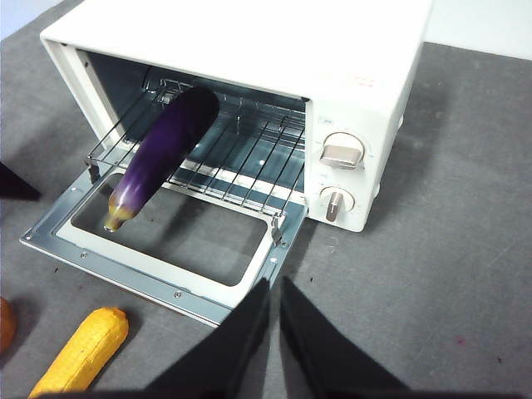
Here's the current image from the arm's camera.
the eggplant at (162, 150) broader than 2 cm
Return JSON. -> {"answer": true}
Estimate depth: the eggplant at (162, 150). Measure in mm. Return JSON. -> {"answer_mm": 426}
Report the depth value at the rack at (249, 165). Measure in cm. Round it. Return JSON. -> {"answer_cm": 51}
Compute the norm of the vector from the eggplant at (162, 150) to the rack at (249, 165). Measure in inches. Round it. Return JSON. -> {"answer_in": 5}
